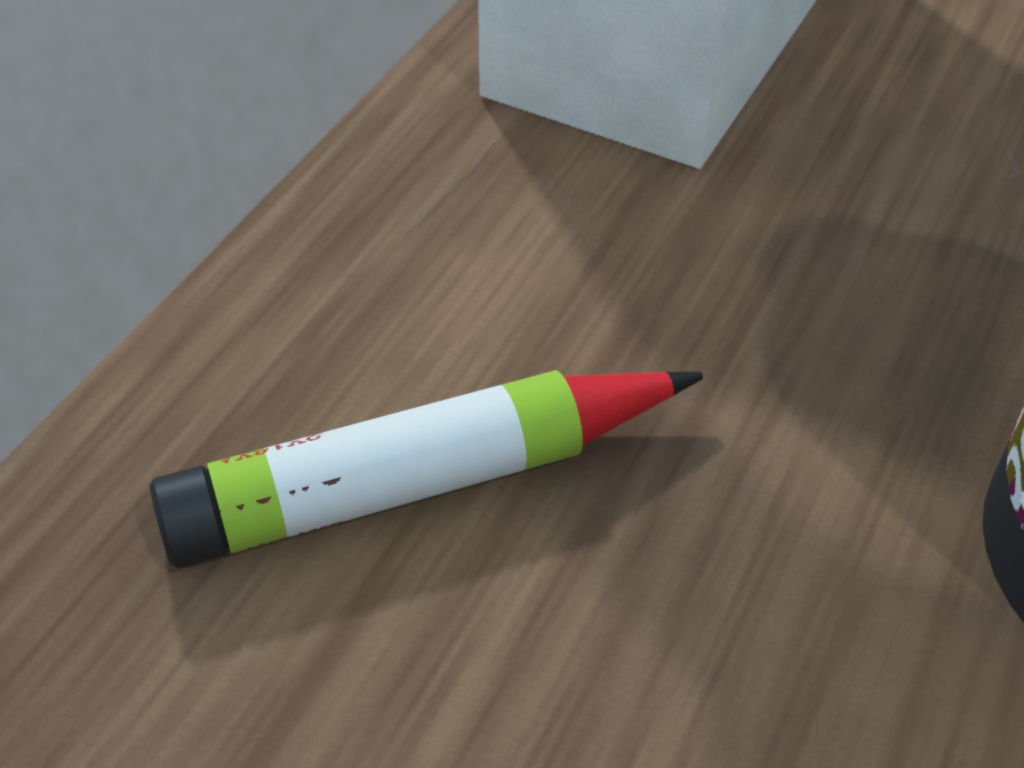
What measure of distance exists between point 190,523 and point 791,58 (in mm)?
190

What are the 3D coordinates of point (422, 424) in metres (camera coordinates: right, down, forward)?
(-0.015, 0.007, 0.226)

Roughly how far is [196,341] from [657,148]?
110 mm

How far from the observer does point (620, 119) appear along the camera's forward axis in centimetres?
29.5

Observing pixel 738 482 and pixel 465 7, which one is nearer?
pixel 738 482

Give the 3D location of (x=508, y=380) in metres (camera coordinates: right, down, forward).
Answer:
(-0.001, -0.001, 0.253)

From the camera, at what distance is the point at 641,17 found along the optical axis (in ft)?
0.900

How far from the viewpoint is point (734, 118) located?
1.002 ft

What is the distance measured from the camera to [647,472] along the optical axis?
0.784ft

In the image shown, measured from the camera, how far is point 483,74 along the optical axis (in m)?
0.306

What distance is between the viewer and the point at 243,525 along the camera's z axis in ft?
0.713

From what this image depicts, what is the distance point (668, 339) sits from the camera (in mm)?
261

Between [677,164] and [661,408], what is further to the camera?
[677,164]

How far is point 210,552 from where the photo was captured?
0.716ft

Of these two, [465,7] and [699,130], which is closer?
[699,130]

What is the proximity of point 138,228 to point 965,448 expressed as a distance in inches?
27.25

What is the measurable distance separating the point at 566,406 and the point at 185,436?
70 mm

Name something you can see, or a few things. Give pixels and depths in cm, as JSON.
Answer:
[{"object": "marker", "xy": [394, 460], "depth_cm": 22.3}]
